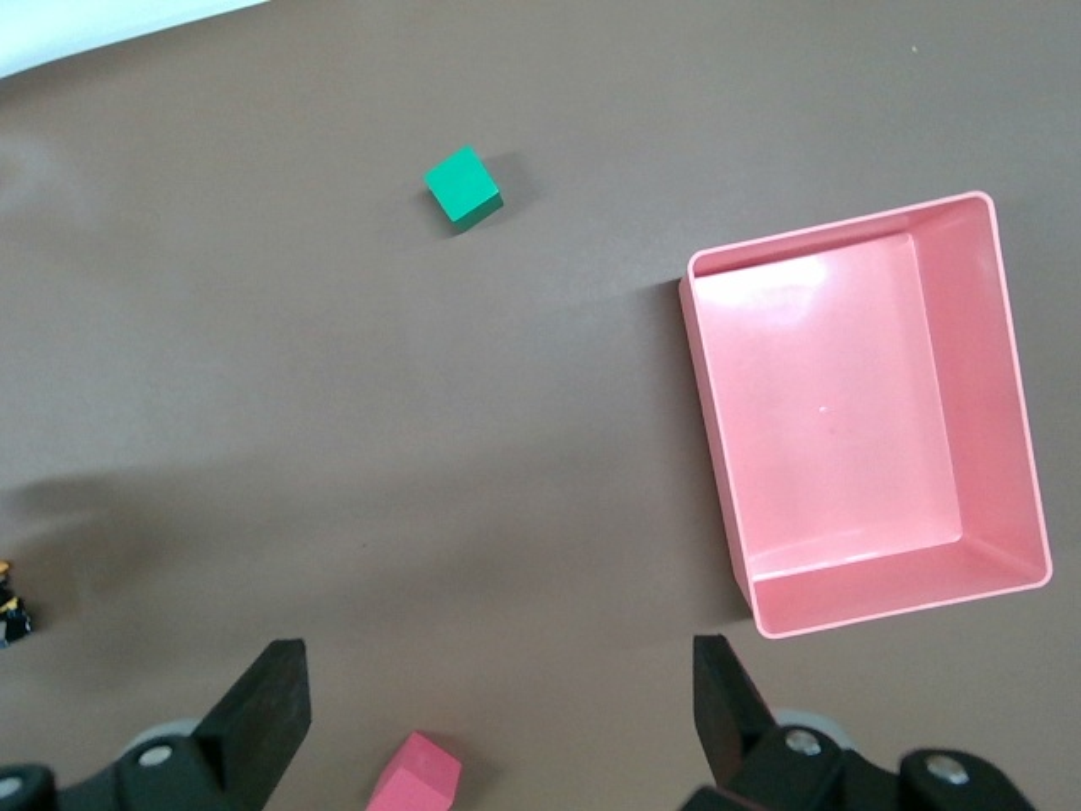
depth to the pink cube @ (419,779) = 58.7 centimetres
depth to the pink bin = 56.9 centimetres
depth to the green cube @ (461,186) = 55.7 centimetres
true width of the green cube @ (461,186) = 5.0 centimetres
